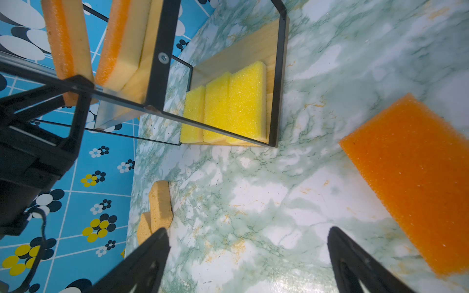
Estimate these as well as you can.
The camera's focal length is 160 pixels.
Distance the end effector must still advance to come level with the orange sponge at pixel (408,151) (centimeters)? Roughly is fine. 6 centimeters.
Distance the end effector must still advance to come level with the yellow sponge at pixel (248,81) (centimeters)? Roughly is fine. 21 centimeters.
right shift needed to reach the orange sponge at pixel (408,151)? Yes.
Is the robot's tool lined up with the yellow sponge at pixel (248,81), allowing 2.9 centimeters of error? No.
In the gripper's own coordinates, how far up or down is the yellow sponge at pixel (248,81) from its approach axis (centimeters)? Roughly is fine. Up by 5 centimeters.
